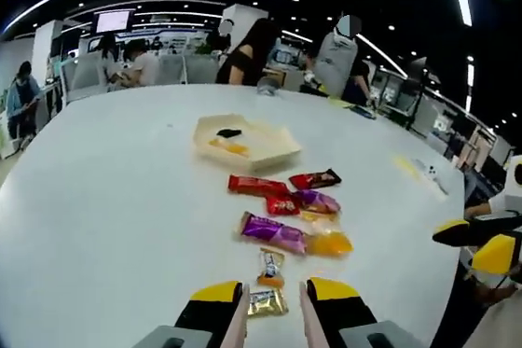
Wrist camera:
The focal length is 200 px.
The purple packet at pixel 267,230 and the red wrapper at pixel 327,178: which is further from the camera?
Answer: Farther: the red wrapper
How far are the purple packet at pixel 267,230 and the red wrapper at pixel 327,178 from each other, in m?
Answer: Roughly 0.175 metres in a straight line.
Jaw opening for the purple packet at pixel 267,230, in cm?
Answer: Somewhere near 2.5 centimetres.
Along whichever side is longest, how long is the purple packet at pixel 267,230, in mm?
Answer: around 75 millimetres
